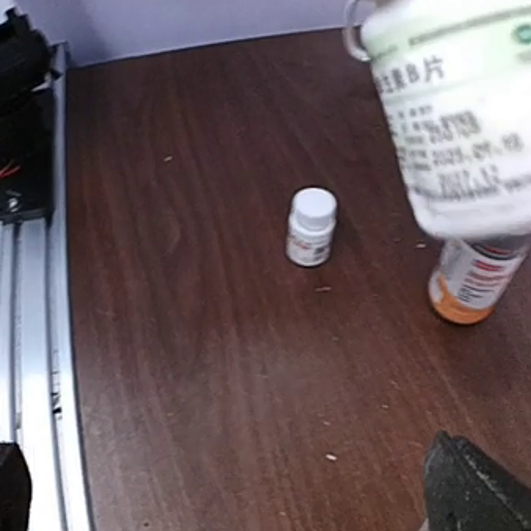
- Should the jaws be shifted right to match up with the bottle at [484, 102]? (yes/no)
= Yes
